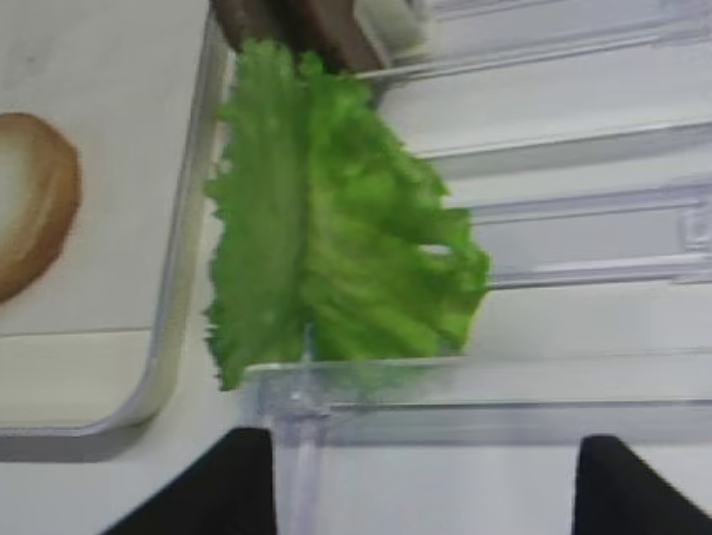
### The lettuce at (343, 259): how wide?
Approx. 0.069 m

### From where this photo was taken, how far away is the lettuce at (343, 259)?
Approx. 0.265 m

